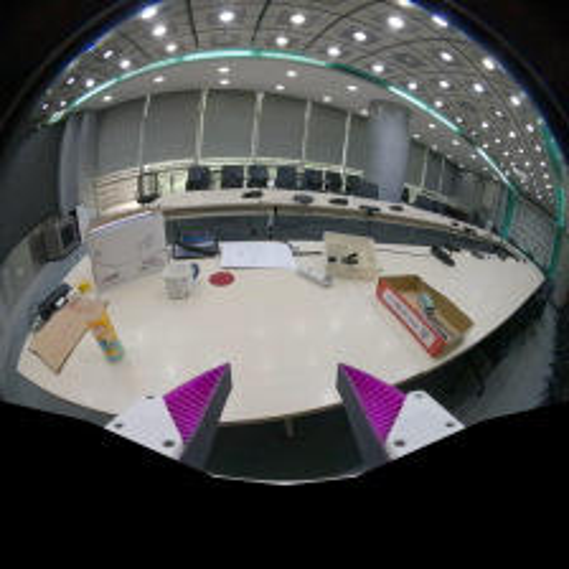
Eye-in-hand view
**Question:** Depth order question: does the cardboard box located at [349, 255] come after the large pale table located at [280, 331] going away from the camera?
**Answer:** yes

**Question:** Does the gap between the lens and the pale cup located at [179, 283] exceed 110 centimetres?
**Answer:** no

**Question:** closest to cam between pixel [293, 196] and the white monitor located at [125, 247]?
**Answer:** the white monitor located at [125, 247]

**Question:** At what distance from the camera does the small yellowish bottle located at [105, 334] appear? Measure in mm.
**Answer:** approx. 352 millimetres

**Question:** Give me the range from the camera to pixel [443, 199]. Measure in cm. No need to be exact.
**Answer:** approx. 792 centimetres

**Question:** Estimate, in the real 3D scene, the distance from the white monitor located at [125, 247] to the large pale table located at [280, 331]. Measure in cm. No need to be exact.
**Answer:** approx. 60 centimetres

